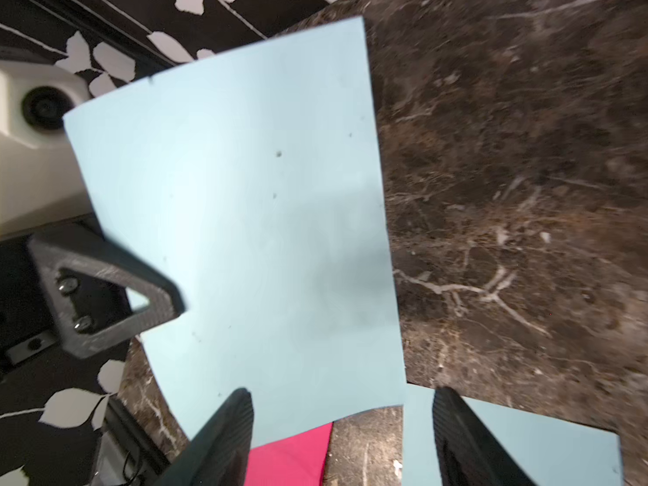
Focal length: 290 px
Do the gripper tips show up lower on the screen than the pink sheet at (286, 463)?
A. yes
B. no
B

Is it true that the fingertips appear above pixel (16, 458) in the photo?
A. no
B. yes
B

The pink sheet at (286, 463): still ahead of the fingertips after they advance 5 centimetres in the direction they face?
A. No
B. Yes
B

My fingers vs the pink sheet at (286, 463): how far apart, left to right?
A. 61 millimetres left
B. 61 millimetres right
A

